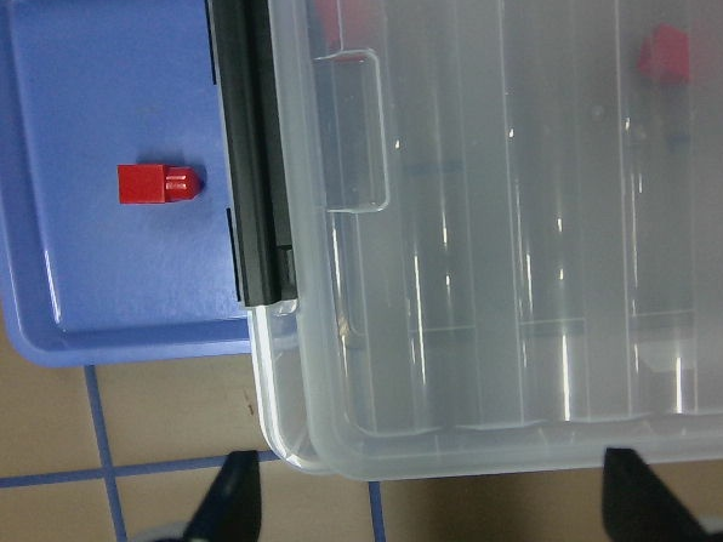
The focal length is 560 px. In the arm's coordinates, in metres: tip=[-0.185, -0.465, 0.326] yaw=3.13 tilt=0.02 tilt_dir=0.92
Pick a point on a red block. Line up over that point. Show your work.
Red block: at (143, 183)
Spot straight below the gripper: (409, 274)
Gap right in the image ≈ -0.212 m
Gap up in the image ≈ 0.080 m
Image right, in the arm's axes = (cos(yaw), sin(yaw)) = (cos(3.13), sin(3.13)) = (-1.000, 0.012)
Image up, in the arm's axes = (-sin(yaw), cos(yaw)) = (-0.012, -1.000)
Move = gap right · image right + gap up · image up = -0.212 · (-1.000, 0.012) + 0.080 · (-0.012, -1.000) = (0.211, -0.083) m
New position = tip + move = (-0.185, -0.465) + (0.211, -0.083) = (0.026, -0.548) m
Length of the move = √(0.211² + (-0.083)²) = 0.227 m
Lined up to begin with (within 0.02 m)? 0.227 ≥ 0.02, so no
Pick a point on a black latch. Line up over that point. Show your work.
Black latch: at (238, 9)
Spot straight below the gripper: (409, 274)
Gap right in the image ≈ -0.093 m
Gap up in the image ≈ 0.170 m
Image right, in the arm's axes = (cos(yaw), sin(yaw)) = (cos(3.13), sin(3.13)) = (-1.000, 0.012)
Image up, in the arm's axes = (-sin(yaw), cos(yaw)) = (-0.012, -1.000)
Move = gap right · image right + gap up · image up = -0.093 · (-1.000, 0.012) + 0.170 · (-0.012, -1.000) = (0.091, -0.171) m
New position = tip + move = (-0.185, -0.465) + (0.091, -0.171) = (-0.094, -0.636) m
Length of the move = √(0.091² + (-0.171)²) = 0.194 m
Lined up to begin with (within 0.02 m)? 0.194 ≥ 0.02, so no
